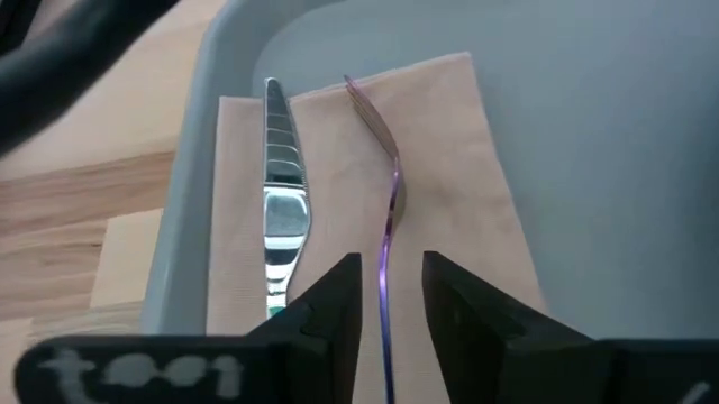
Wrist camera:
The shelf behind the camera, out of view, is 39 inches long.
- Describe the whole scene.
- A shiny silver knife and a purplish metal fork lie on a beige napkin inside a grey-blue tray. The tray rests on a wooden surface with a patchwork of light and darker planks. Black gripper fingers reach in from the bottom of the view, on either side of the fork's handle.
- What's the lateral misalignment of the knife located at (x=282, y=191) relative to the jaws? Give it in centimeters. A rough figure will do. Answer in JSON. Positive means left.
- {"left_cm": 4}
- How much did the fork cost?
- Can't tell from the photo.
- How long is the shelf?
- 39 inches
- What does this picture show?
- It shows a black gripper over a knife and a fork laid on a beige napkin in a grey-blue tray.
